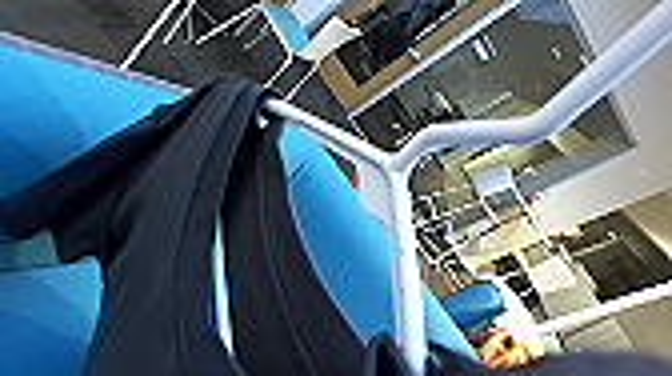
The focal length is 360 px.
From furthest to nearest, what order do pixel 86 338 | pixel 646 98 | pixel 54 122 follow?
pixel 646 98
pixel 86 338
pixel 54 122

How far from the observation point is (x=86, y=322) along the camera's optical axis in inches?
21.90

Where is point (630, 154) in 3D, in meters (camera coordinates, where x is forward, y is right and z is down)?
(3.453, 2.894, -0.427)

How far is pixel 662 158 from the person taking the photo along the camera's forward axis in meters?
3.411

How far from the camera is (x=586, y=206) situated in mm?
3723

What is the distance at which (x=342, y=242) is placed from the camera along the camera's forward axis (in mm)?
819

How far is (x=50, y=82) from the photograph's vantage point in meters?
0.363

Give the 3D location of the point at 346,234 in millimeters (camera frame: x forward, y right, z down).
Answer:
(815, 33, 82)

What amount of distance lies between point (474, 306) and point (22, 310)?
5.468 ft

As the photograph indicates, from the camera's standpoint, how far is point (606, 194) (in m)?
3.639

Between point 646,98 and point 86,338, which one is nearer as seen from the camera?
point 86,338

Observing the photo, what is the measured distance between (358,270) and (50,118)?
0.639 m

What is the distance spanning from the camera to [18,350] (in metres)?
0.477

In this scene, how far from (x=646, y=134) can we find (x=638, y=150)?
0.158 meters

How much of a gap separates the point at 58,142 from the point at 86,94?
59 millimetres

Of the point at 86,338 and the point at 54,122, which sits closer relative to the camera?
the point at 54,122

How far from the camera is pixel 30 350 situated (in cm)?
48.7

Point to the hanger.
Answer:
(402, 190)
